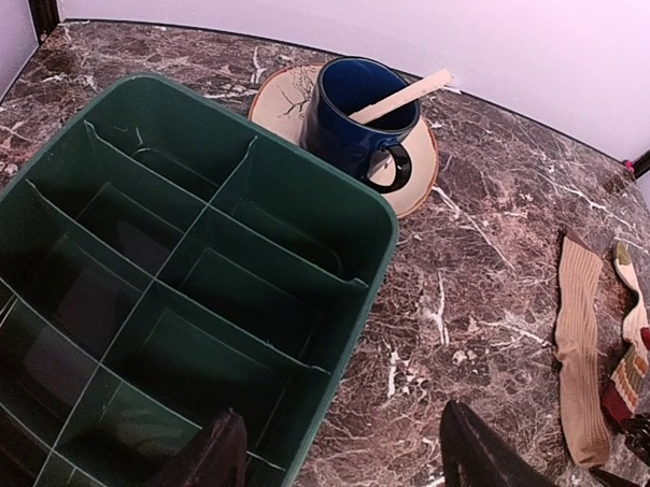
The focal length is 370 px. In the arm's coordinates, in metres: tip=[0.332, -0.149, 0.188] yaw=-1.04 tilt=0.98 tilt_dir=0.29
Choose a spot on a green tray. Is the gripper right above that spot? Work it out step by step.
Green tray: at (226, 277)
Where the gripper would land: (258, 421)
Offset right in the image ≈ -0.032 m
Offset up in the image ≈ 0.107 m
Image right, in the arm's axes = (cos(yaw), sin(yaw)) = (cos(-1.04), sin(-1.04)) = (0.506, -0.862)
Image up, in the arm's axes = (-sin(yaw), cos(yaw)) = (0.862, 0.506)
Move = offset right * image right + offset up * image up = -0.032 * (0.506, -0.862) + 0.107 * (0.862, 0.506) = (0.076, 0.082) m
Target = tip + move = (0.332, -0.149) + (0.076, 0.082) = (0.408, -0.067) m
Length of the move = sqrt(0.076^2 + 0.082^2) = 0.112 m
Lined up (within 0.02 m)? 0.112 >= 0.02, so no
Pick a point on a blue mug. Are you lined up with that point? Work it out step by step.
Blue mug: at (352, 83)
Where the gripper would land: (258, 421)
Offset right in the image ≈ 0.047 m
Offset up in the image ≈ 0.269 m
Image right, in the arm's axes = (cos(yaw), sin(yaw)) = (cos(-1.04), sin(-1.04)) = (0.506, -0.862)
Image up, in the arm's axes = (-sin(yaw), cos(yaw)) = (0.862, 0.506)
Move = offset right * image right + offset up * image up = 0.047 * (0.506, -0.862) + 0.269 * (0.862, 0.506) = (0.256, 0.096) m
Target = tip + move = (0.332, -0.149) + (0.256, 0.096) = (0.588, -0.053) m
Length of the move = sqrt(0.256^2 + 0.096^2) = 0.273 m
Lined up (within 0.02 m)? 0.273 >= 0.02, so no
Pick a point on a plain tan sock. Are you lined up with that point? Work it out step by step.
Plain tan sock: at (587, 438)
Where the gripper would land: (258, 421)
Offset right in the image ≈ 0.362 m
Offset up in the image ≈ -0.056 m
Image right, in the arm's axes = (cos(yaw), sin(yaw)) = (cos(-1.04), sin(-1.04)) = (0.506, -0.862)
Image up, in the arm's axes = (-sin(yaw), cos(yaw)) = (0.862, 0.506)
Move = offset right * image right + offset up * image up = 0.362 * (0.506, -0.862) + (-0.056) * (0.862, 0.506) = (0.135, -0.340) m
Target = tip + move = (0.332, -0.149) + (0.135, -0.340) = (0.467, -0.489) m
Length of the move = sqrt(0.135^2 + (-0.340)^2) = 0.366 m
Lined up (within 0.02 m)? 0.366 >= 0.02, so no
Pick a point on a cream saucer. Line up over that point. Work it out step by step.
Cream saucer: at (281, 102)
Where the gripper would land: (258, 421)
Offset right in the image ≈ -0.006 m (measured parallel to the ground, though from here the point appears right of the landing spot)
Offset up in the image ≈ 0.294 m
Image right, in the arm's axes = (cos(yaw), sin(yaw)) = (cos(-1.04), sin(-1.04)) = (0.506, -0.862)
Image up, in the arm's axes = (-sin(yaw), cos(yaw)) = (0.862, 0.506)
Move = offset right * image right + offset up * image up = -0.006 * (0.506, -0.862) + 0.294 * (0.862, 0.506) = (0.250, 0.154) m
Target = tip + move = (0.332, -0.149) + (0.250, 0.154) = (0.582, 0.005) m
Length of the move = sqrt(0.250^2 + 0.154^2) = 0.294 m
Lined up to begin with (within 0.02 m)? 0.294 >= 0.02, so no
